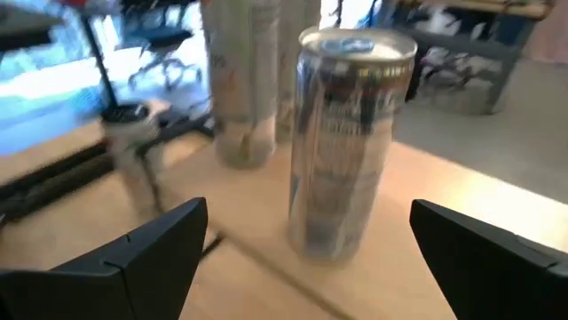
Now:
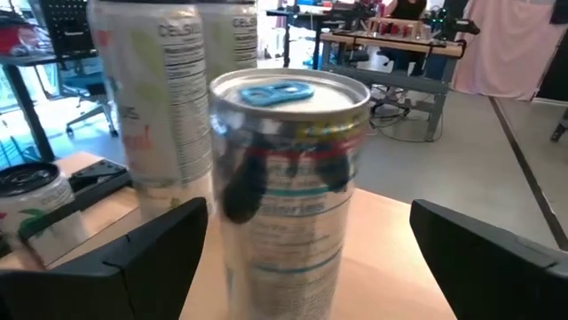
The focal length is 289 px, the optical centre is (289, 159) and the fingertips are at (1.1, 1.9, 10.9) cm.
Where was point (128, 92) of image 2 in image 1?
[219, 43]
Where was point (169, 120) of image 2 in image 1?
[249, 68]
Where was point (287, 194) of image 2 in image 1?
[349, 120]
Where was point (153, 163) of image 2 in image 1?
[233, 103]
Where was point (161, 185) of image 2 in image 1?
[237, 123]
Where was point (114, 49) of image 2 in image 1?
[212, 5]
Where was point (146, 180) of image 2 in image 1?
[226, 118]
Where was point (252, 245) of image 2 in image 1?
[316, 157]
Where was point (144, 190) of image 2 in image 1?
[223, 127]
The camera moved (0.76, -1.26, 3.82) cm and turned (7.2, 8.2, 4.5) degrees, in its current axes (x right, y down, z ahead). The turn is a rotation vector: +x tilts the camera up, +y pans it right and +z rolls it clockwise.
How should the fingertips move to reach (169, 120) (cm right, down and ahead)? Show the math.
Same point in image 1: (249, 68)
Lens distortion: small
Corrected for the turn = (249, 68) rotated by (-7.2, -8.2, -4.5) degrees = (202, 109)
Disparity in x = 202 − 169 = 33 px
Pixels from centre = 202 − 289 = -87 px
Depth = (focal length × move right − pixels from centre × move ahead) / disparity = (289 × 0.76 − (-87) × 3.82) / 33 = (219.64 − (-332.34)) / 33 = 551.98 / 33 = 16.7 cm
Right of the camera = (x − centre x) × depth / focal length = (169 − 289) × 16.7 / 289 = -6.9 cm
Down from the camera = (y − centre y) × depth / focal length = (120 − 159) × 16.7 / 289 = -2.3 cm
From the fingertips = (right, down, depth) − fingertips = (-6.9, -2.3, 16.7) − (1.1, 1.9, 10.9) = (-8.0, -4.2, 5.8) cm
Would the fingertips close on that exact spot? no
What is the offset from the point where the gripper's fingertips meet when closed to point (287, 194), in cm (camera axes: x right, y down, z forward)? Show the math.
Same point in image 1: (349, 120)
Lens distortion: small
Corrected for the turn = (349, 120) rotated by (-7.2, -8.2, -4.5) degrees = (305, 154)
Disparity in y = 154 − 194 = -40 px
Pixels from centre = 154 − 159 = -5 px
Depth = (focal length × move down − pixels from centre × move ahead) / disparity = (289 × (-1.26) − (-5) × 3.82) / (-40) = (-364.14 − (-19.1)) / (-40) = -345.04 / (-40) = 8.6 cm
Right of the camera = (x − centre x) × depth / focal length = (287 − 289) × 8.6 / 289 = -0.1 cm
Down from the camera = (y − centre y) × depth / focal length = (194 − 159) × 8.6 / 289 = 1.0 cm
From the fingertips = (right, down, depth) − fingertips = (-0.1, 1.0, 8.6) − (1.1, 1.9, 10.9) = (-1.2, -0.9, -2.3) cm
Would the fingertips close on that exact spot? maybe
